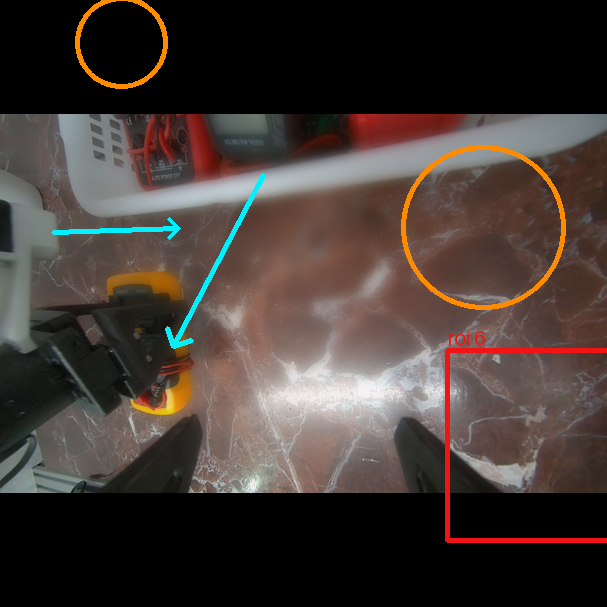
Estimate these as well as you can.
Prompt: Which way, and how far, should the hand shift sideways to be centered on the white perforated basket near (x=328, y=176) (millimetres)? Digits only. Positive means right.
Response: 15

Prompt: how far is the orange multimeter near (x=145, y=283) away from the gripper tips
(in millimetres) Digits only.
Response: 198

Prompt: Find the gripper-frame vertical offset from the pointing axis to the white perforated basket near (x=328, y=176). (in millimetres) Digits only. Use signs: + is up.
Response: 94

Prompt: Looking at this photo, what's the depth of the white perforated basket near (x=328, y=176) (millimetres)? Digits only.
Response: 109

